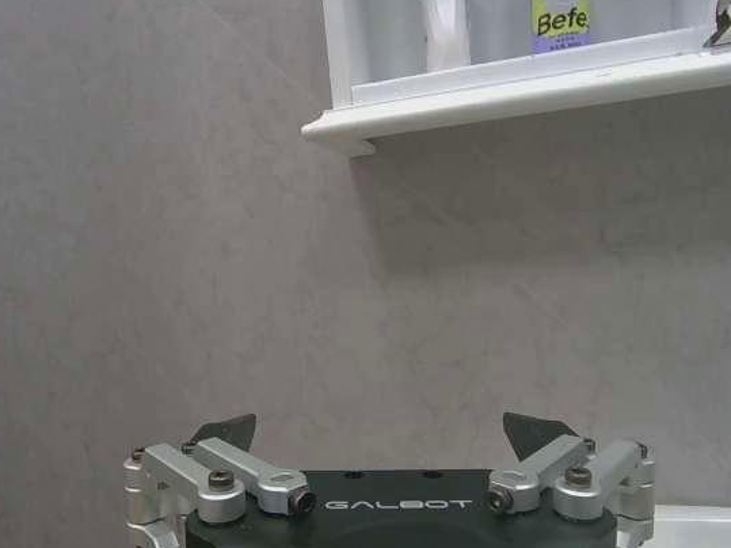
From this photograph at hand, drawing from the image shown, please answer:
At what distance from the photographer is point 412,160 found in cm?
53.6

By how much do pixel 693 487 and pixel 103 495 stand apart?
68.7cm

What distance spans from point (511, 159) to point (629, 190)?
108mm

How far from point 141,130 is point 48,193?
157 mm

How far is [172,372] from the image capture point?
2.079ft

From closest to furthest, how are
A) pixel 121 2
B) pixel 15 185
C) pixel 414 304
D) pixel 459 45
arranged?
pixel 459 45 → pixel 414 304 → pixel 121 2 → pixel 15 185

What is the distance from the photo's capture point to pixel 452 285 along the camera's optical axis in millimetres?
537

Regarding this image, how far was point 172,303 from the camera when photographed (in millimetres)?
626

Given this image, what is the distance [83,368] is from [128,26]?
0.417 meters

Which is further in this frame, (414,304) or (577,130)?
(414,304)

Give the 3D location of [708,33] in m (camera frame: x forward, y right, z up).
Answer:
(0.370, 0.231, 0.162)

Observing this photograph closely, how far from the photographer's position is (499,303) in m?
0.526

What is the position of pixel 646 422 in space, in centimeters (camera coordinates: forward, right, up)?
(50.1, 26.6, -14.1)

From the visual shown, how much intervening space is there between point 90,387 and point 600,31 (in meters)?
0.691

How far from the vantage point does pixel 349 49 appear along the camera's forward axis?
1.495 feet

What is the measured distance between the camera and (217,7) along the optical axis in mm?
585

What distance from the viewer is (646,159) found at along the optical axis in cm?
48.3

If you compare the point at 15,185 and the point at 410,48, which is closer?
the point at 410,48

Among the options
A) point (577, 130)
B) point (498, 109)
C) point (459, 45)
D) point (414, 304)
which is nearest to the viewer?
point (498, 109)

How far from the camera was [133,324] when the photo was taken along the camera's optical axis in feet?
2.107

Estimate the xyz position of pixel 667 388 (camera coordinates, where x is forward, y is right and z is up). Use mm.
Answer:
(494, 281, -107)

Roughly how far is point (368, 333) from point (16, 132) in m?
0.509

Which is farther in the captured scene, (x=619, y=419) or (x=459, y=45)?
(x=619, y=419)
